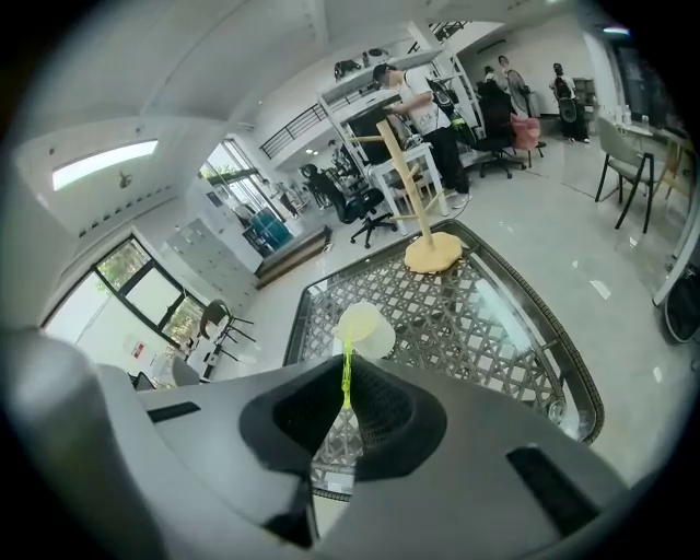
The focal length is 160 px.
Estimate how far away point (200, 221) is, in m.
2.260
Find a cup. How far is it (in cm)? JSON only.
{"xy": [363, 324], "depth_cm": 26.9}
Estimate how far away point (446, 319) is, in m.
0.290
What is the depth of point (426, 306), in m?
0.335
